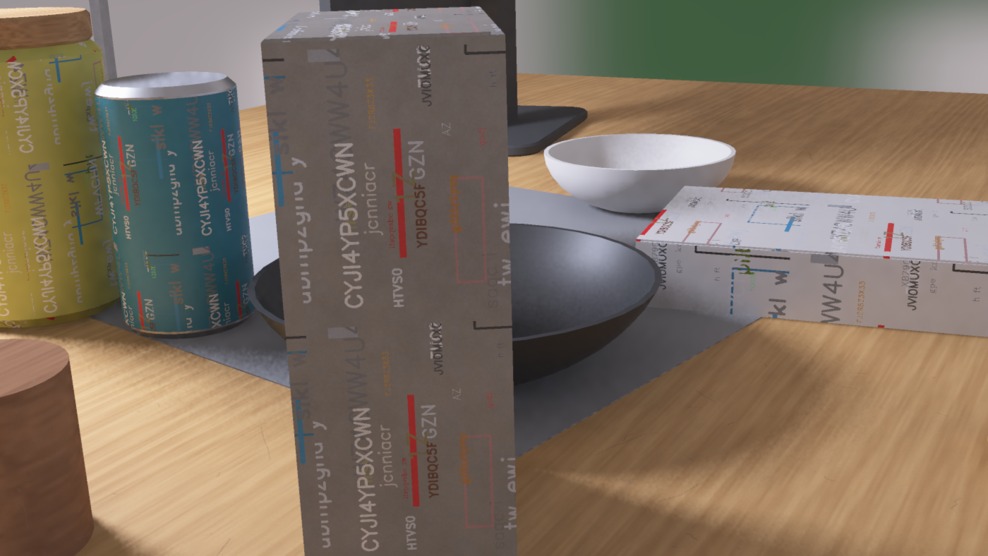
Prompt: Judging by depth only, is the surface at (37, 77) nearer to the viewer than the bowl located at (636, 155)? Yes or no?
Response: Yes

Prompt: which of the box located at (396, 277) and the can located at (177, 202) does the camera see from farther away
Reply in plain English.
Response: I think the can.

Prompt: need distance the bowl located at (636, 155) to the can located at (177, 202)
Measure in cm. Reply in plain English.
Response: That's roughly 40.6 centimetres.

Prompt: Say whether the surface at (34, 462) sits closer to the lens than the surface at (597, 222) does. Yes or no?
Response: Yes

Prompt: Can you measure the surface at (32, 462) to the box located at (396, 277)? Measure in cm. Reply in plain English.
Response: Estimated: 13.6 centimetres.

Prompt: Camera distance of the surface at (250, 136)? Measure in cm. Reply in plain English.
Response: About 110.0 centimetres.

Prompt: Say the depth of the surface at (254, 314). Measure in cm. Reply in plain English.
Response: About 58.7 centimetres.

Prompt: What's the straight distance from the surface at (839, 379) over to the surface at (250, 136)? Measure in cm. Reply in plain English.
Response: Roughly 74.5 centimetres.

